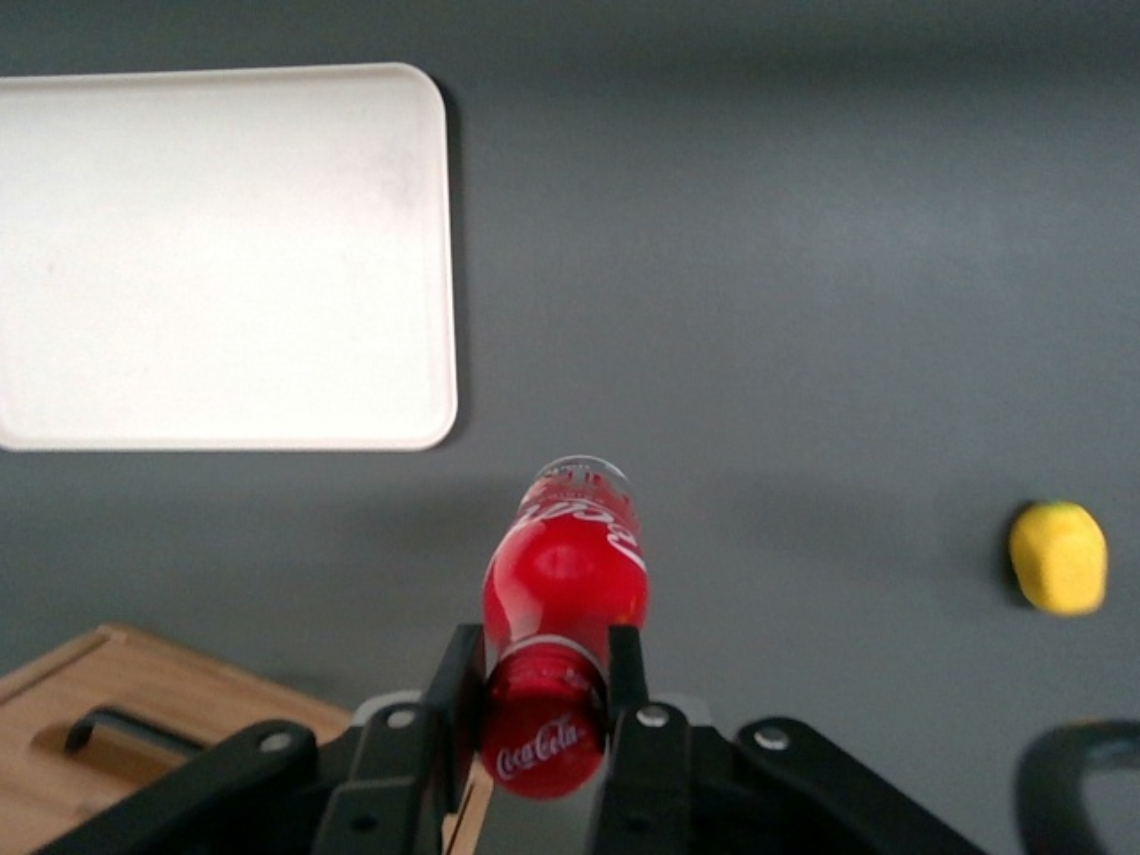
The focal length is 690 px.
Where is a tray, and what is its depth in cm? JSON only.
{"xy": [216, 259], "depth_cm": 49.9}
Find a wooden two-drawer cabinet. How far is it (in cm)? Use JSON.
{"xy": [107, 732], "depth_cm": 43.7}
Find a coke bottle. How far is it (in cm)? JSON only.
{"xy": [567, 579], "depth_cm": 19.5}
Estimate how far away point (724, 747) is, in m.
0.11
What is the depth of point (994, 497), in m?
0.49
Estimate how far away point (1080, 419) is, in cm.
48.3
